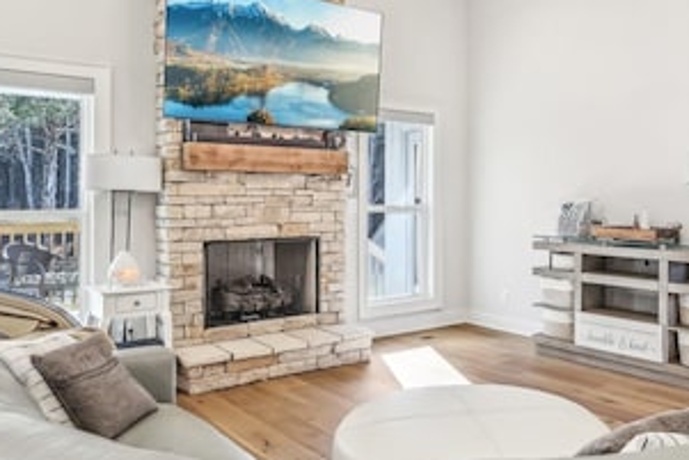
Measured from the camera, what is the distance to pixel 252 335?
488 centimetres

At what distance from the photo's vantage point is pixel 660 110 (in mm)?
4541

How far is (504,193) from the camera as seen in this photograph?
19.2 feet

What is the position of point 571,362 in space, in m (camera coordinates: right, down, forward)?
(1.60, 0.93, 4.76)

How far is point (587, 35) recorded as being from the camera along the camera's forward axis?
5050 millimetres

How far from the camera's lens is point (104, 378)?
2316mm

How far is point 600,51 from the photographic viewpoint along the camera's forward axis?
4.95 meters

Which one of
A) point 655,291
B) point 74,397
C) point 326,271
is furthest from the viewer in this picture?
point 326,271

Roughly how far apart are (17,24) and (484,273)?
3.92 meters

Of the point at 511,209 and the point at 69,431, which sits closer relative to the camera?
the point at 69,431

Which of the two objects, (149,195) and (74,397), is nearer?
(74,397)

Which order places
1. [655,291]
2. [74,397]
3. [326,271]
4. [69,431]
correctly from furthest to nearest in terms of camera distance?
[326,271] → [655,291] → [74,397] → [69,431]

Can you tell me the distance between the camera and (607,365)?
180 inches

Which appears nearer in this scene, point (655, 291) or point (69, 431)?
point (69, 431)

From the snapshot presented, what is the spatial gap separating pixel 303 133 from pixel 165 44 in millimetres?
1089

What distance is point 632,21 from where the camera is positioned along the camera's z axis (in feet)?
15.4

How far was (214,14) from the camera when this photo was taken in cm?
451

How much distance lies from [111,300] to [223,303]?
3.22ft

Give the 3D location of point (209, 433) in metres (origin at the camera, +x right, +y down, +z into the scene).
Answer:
(-0.41, 0.64, 2.32)

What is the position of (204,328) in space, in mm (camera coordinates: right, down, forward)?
(-864, 623, 4727)

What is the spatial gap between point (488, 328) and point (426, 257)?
32.1 inches

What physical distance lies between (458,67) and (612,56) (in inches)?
61.7

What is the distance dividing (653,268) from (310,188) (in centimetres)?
248
